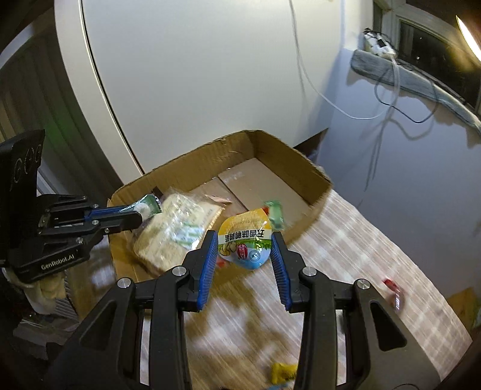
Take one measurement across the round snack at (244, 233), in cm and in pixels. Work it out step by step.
Actual size ≈ 3.8 cm
Edge pixels: (244, 212), (244, 267)
Size in pixels = 267 − 212 = 55 px
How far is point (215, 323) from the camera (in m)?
0.163
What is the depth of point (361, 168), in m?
0.585
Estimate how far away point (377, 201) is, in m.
0.571
